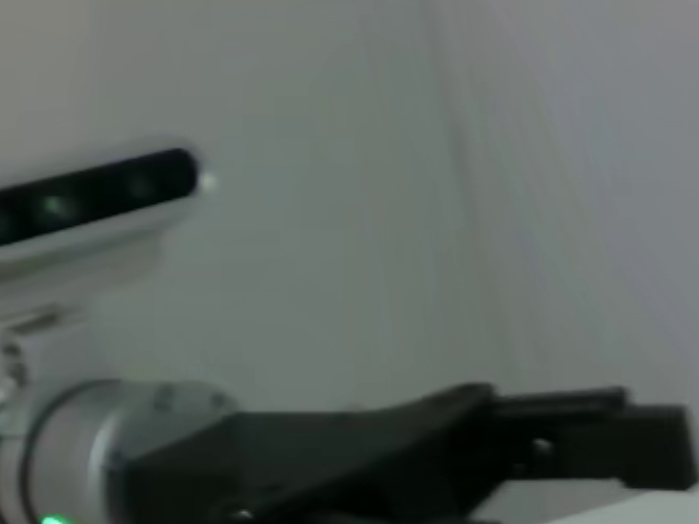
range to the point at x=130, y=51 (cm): 97.1
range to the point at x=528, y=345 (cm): 105.8
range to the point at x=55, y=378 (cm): 40.9
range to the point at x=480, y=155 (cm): 103.8
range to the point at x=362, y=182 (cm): 103.0
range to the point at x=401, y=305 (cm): 106.2
